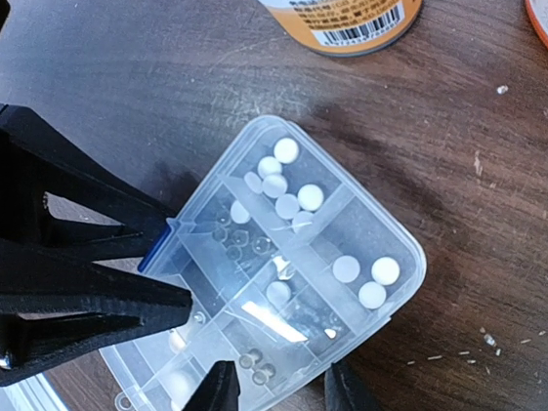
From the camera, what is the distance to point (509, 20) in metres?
0.077

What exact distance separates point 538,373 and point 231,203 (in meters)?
0.115

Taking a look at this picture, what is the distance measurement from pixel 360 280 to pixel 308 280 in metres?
0.016

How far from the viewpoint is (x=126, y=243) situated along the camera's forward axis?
0.387ft

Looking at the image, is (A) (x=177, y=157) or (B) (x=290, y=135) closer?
(B) (x=290, y=135)

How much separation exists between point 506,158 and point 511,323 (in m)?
0.049

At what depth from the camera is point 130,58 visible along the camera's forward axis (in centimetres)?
15.4

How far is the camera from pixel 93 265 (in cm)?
7.9

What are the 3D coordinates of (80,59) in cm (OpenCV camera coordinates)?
(-13.0, -9.8, 18.2)

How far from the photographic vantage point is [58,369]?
187mm

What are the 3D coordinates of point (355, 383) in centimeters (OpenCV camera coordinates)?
(2.1, 4.6, 7.6)

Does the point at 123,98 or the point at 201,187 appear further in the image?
the point at 123,98

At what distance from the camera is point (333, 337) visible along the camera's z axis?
0.094m

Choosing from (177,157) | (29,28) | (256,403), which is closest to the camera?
(256,403)

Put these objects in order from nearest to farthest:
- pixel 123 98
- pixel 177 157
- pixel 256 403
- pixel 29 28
pixel 256 403 → pixel 177 157 → pixel 123 98 → pixel 29 28

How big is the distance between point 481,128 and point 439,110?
1.4 cm

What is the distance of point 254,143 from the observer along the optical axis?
100 mm

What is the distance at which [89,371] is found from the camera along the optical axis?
16.6 centimetres

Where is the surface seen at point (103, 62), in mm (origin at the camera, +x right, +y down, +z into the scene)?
(-102, -84, 167)

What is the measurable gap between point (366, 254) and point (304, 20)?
68mm

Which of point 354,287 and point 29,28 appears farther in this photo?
point 29,28

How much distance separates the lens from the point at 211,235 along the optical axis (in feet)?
0.364

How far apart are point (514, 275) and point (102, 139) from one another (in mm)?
191
